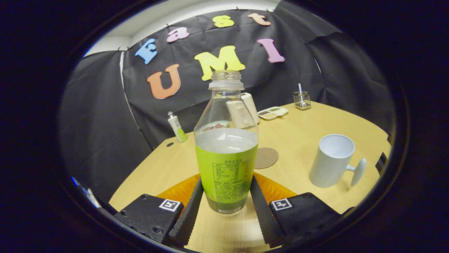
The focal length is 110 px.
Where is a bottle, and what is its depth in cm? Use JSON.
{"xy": [225, 131], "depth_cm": 9.3}
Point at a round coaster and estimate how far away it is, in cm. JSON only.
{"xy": [267, 157], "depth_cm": 29.5}
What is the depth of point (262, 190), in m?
0.092
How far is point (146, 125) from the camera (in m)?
0.810
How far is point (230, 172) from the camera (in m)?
0.094
